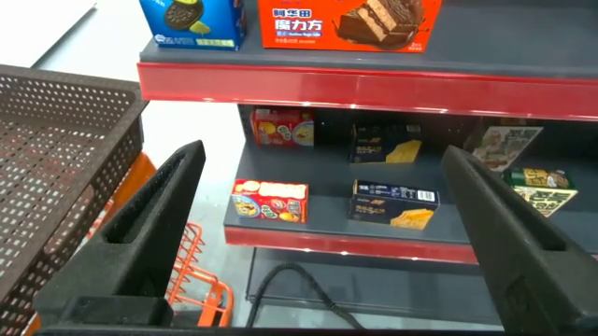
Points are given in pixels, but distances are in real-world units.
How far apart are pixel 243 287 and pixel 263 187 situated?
26.52 inches

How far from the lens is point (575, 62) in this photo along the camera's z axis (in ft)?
1.020

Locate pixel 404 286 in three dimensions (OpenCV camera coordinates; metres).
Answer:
(0.380, 0.414, 1.122)

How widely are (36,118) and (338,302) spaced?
3.258 ft

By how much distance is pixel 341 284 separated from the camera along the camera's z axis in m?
1.134

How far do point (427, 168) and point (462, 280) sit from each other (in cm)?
50.8

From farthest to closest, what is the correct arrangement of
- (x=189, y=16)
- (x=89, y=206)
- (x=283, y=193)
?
(x=283, y=193) → (x=89, y=206) → (x=189, y=16)

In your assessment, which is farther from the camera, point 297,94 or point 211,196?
point 211,196

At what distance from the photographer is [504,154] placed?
25.81 inches

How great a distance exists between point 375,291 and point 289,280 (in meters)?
0.317

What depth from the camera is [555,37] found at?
1.116 feet

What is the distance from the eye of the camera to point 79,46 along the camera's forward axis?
2.033m

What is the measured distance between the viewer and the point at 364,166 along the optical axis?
0.817 meters

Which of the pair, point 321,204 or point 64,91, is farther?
point 321,204

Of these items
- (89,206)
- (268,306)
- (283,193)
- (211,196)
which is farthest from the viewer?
(211,196)

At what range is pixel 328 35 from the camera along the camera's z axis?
31.6cm

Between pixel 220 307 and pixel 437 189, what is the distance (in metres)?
0.828

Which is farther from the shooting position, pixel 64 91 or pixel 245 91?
pixel 64 91

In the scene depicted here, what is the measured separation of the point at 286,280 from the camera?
1.163 m

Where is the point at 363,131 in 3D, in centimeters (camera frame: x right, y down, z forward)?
(14.8, -9.8, 72.3)

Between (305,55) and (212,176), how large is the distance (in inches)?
47.88

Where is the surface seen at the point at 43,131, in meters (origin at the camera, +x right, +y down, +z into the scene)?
(-0.409, -0.067, 0.486)

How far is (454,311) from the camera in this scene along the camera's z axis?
1007 millimetres
